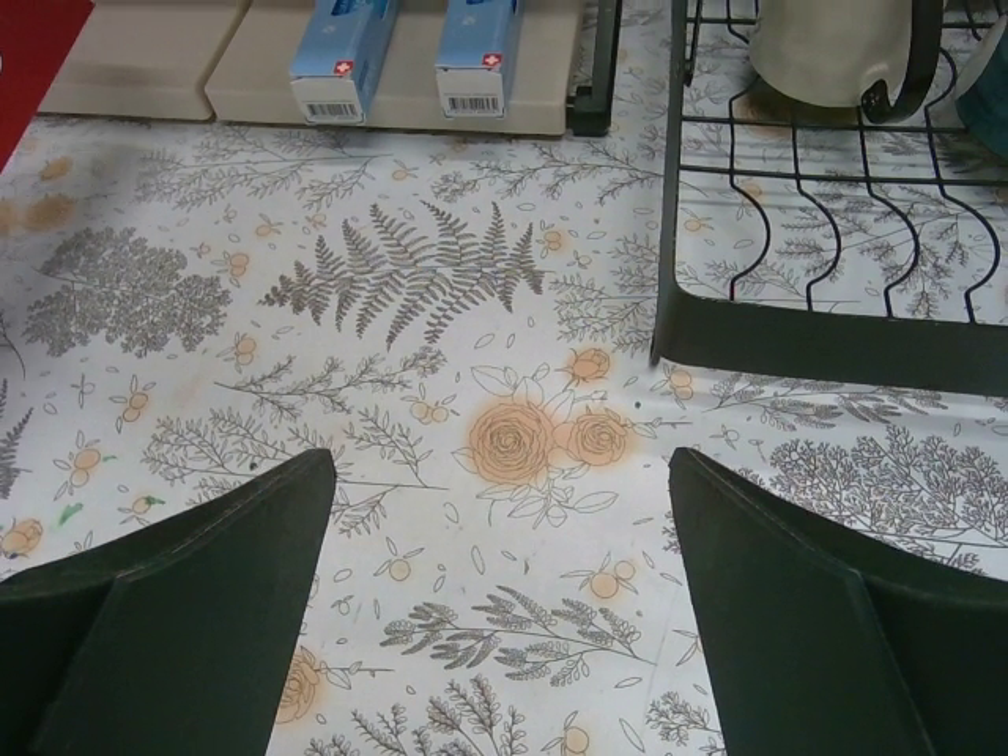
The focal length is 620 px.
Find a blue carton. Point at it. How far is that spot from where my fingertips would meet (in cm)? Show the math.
Where the fingertips would meet: pixel (498, 464), depth ≈ 14.9 cm
Blue carton: pixel (337, 63), depth ≈ 33.2 cm
Forward = object depth - fingertip depth = 33.2 - 14.9 = 18.3 cm
Right of the fingertips ≈ -8.9 cm
Down from the fingertips ≈ -19.3 cm
Distance = √(forward² + right² + down²) = √(18.3² + (-8.9)² + (-19.3)²) = 28.0 cm
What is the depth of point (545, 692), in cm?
24.7
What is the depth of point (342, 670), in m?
0.256
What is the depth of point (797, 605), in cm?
8.4
